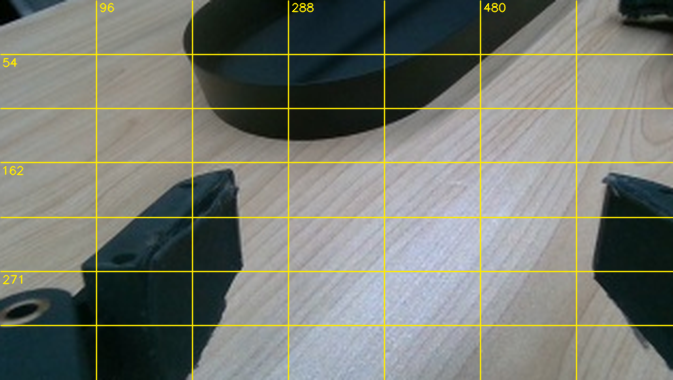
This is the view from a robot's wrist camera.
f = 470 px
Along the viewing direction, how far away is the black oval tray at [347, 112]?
209 mm
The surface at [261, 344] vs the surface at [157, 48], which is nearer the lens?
the surface at [261, 344]
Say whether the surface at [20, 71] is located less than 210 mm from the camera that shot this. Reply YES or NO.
NO
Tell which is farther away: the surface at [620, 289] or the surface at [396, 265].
the surface at [396, 265]
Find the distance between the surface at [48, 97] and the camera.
297 mm
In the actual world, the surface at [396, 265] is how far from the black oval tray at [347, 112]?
79 mm
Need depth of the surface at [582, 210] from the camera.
164 mm
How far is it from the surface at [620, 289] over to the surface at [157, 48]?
317 mm
